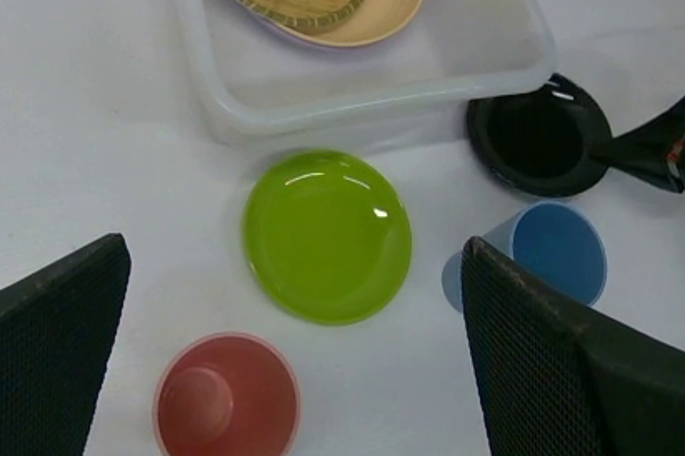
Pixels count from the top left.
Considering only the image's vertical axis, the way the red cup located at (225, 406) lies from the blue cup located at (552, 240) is down.
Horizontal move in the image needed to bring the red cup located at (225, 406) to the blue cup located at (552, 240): right.
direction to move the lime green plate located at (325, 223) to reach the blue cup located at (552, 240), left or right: right
